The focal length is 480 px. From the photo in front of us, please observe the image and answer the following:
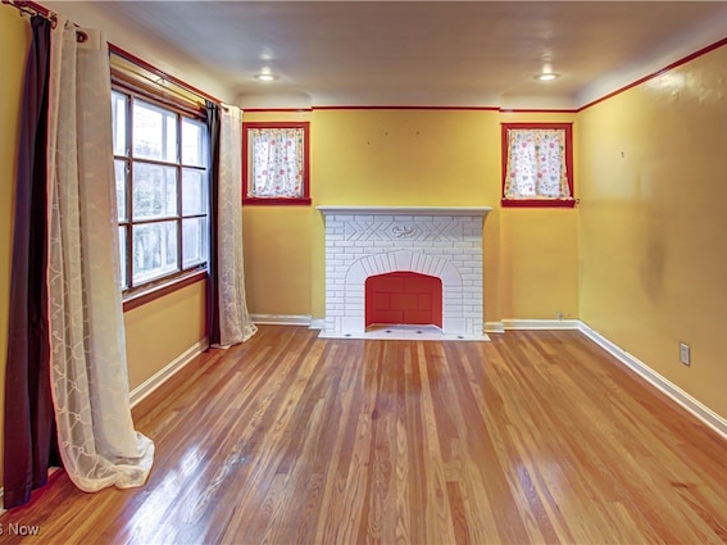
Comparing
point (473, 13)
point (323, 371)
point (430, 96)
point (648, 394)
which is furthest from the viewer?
point (430, 96)

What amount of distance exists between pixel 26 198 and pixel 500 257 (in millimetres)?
4023

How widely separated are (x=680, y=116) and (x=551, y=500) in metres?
2.53

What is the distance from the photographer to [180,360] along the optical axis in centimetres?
384

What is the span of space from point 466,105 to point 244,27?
247cm

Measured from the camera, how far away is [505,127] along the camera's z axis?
4.90 meters

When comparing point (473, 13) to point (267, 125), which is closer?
point (473, 13)

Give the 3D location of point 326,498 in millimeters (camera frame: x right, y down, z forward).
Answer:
(-161, 985, 2115)

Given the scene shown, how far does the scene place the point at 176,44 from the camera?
325cm

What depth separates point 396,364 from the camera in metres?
3.95

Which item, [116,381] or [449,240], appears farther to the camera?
[449,240]

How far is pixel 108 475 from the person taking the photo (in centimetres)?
226

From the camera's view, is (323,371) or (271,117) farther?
(271,117)

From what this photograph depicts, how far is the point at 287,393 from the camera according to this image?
3352mm

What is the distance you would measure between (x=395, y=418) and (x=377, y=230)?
2287 millimetres

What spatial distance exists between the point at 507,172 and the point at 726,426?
3.04m

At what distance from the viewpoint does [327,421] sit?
2.90 m

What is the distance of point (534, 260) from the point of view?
496 centimetres

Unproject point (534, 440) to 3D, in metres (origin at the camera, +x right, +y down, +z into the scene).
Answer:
(0.93, 0.92, 2.61)

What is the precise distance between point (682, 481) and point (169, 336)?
3316 mm

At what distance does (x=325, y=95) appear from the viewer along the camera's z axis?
4646mm

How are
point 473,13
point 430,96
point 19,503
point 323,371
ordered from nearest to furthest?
1. point 19,503
2. point 473,13
3. point 323,371
4. point 430,96

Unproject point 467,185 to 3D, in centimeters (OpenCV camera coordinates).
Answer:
(105, -88, 483)
